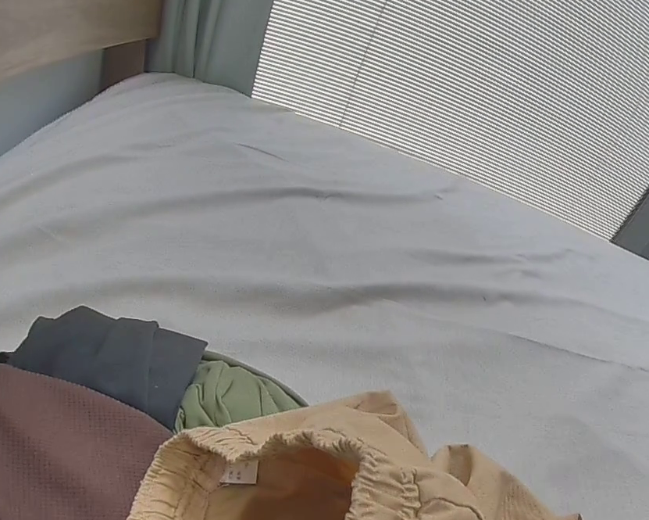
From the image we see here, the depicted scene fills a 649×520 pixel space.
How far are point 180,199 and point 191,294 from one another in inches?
7.44

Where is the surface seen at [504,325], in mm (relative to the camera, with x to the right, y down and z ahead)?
(242, 85, 508)

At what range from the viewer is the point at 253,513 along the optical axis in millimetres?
227

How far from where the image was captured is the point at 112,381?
0.850 feet

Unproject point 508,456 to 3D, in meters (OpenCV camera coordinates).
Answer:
(0.169, 0.186, 0.327)

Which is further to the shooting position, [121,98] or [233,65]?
[233,65]

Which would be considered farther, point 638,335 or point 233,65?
point 233,65

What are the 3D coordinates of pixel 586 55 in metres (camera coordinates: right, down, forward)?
(0.703, -0.647, 0.988)

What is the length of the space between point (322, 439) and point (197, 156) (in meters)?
0.607

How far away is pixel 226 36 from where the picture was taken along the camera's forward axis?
978 mm

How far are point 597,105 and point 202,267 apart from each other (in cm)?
122.2

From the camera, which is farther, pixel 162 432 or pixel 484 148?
pixel 484 148

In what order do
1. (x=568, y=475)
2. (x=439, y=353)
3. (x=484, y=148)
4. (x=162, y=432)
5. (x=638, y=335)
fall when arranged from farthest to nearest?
(x=484, y=148) → (x=638, y=335) → (x=439, y=353) → (x=568, y=475) → (x=162, y=432)

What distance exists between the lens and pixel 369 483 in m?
0.129

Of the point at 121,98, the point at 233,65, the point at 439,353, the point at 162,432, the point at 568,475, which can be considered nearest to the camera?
the point at 162,432

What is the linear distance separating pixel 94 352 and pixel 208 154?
478 millimetres

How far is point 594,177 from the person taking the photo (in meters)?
1.169

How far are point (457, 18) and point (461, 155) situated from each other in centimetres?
39.4

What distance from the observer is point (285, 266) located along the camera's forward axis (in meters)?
0.492

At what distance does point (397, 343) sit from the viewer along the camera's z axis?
428 millimetres

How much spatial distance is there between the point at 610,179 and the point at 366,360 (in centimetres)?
125.7

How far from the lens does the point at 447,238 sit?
2.262 ft

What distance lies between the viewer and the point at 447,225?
0.739 meters
